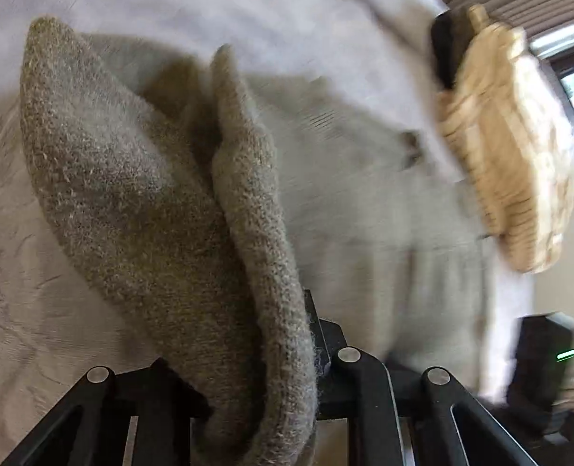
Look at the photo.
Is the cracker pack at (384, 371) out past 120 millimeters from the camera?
I don't see the cracker pack anywhere in the frame.
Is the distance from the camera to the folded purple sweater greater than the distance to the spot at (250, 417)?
I can't answer that: there isn't a folded purple sweater in the photo.
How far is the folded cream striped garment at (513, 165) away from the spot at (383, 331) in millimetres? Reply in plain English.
Going straight from the folded cream striped garment at (513, 165) to the spot at (383, 331) covers 361 millimeters.
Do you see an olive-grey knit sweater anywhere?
yep
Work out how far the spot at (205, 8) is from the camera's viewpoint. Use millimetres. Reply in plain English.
From the viewpoint of this photo, the spot at (205, 8) is 173 millimeters away.
